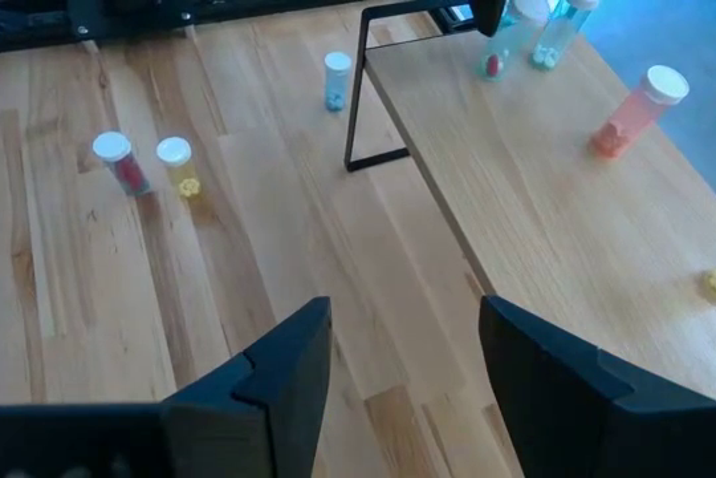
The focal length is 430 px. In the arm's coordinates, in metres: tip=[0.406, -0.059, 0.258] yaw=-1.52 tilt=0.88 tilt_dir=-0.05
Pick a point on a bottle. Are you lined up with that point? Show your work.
Bottle: pixel (662, 90)
Spot straight below the gripper: (346, 425)
Gap right in the picture ≈ 0.171 m
Gap up in the picture ≈ 0.165 m
Picture right, in the arm's axes = (cos(yaw), sin(yaw)) = (cos(-1.52), sin(-1.52)) = (0.051, -0.999)
Picture up, in the arm's axes = (-sin(yaw), cos(yaw)) = (0.999, 0.051)
Move = gap right × picture right + gap up × picture up = 0.171 × (0.051, -0.999) + 0.165 × (0.999, 0.051) = (0.174, -0.162) m
Target = tip + move = (0.406, -0.059) + (0.174, -0.162) = (0.580, -0.221) m
Distance to move = √(0.174² + (-0.162)²) = 0.238 m
Lined up (within 0.02 m)? 0.238 ≥ 0.02, so no
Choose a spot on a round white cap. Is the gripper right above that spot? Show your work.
Round white cap: pixel (112, 145)
Spot straight below the gripper: (346, 425)
Gap right in the picture ≈ -0.206 m
Gap up in the picture ≈ 0.204 m
Picture right, in the arm's axes = (cos(yaw), sin(yaw)) = (cos(-1.52), sin(-1.52)) = (0.051, -0.999)
Picture up, in the arm's axes = (-sin(yaw), cos(yaw)) = (0.999, 0.051)
Move = gap right × picture right + gap up × picture up = -0.206 × (0.051, -0.999) + 0.204 × (0.999, 0.051) = (0.193, 0.216) m
Target = tip + move = (0.406, -0.059) + (0.193, 0.216) = (0.599, 0.157) m
Distance to move = √(0.193² + 0.216²) = 0.290 m
Lined up (within 0.02 m)? 0.290 ≥ 0.02, so no
